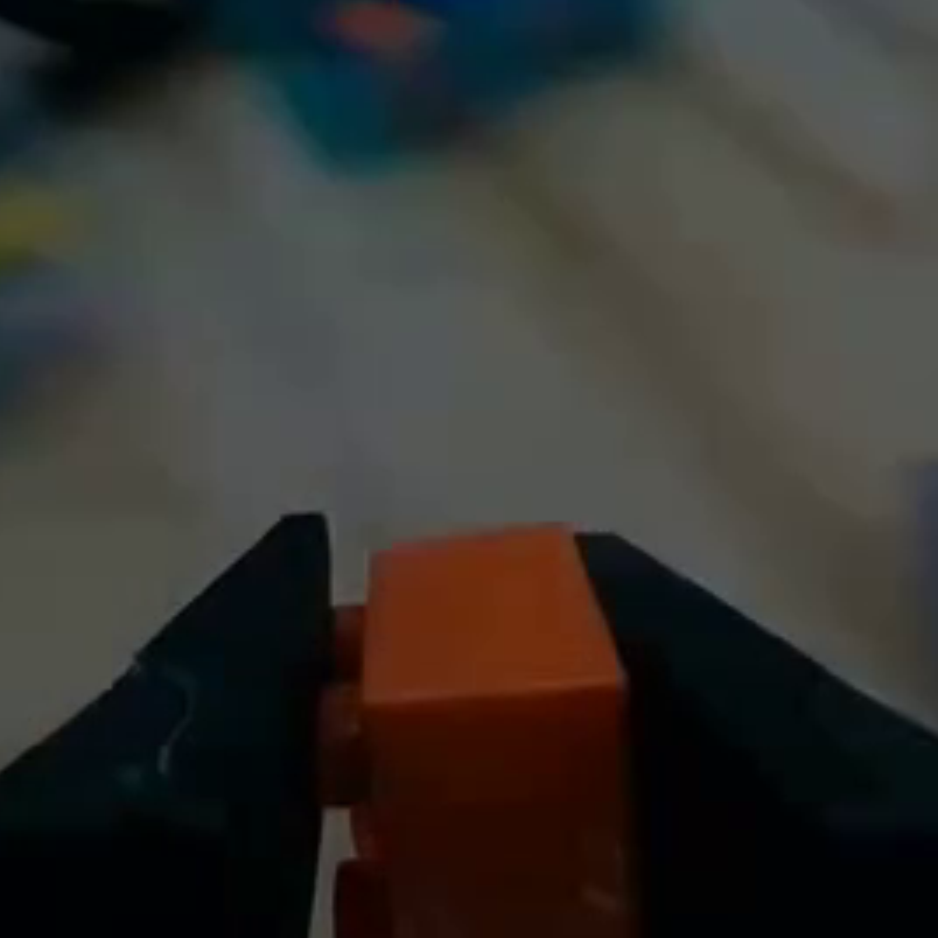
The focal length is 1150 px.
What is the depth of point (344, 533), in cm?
39.9
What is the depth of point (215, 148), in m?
0.550
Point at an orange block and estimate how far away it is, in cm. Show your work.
Position in the image: (495, 873)
Edges: (365, 763), (624, 763)
Size in the image = 624 − 365 = 259 px
Actual size ≈ 1.7 cm
Distance = focal length × actual size / size in the image = 1150 × 1.7 / 259 = 7.5 cm
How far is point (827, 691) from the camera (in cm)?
7.2
